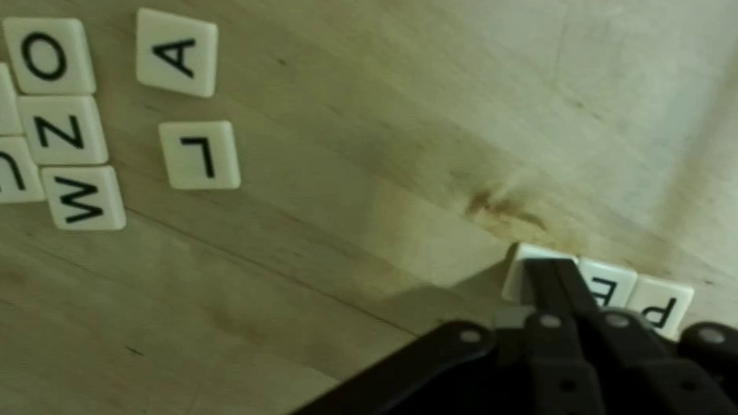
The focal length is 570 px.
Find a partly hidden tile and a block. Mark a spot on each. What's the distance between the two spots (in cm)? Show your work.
Partly hidden tile: pixel (4, 173), depth: about 15.6 cm
Block: pixel (177, 39), depth: about 14.3 cm
Difference across the image: about 6.2 cm
Depth difference = 15.6 - 14.3 = 1.3 cm
Straight-line distance = sqrt(difference across the image^2 + depth difference^2) = sqrt(6.2^2 + 1.3^2) = 6.3 cm
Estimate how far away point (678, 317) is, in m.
0.18
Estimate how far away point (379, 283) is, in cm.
17.5
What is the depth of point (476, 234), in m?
0.17
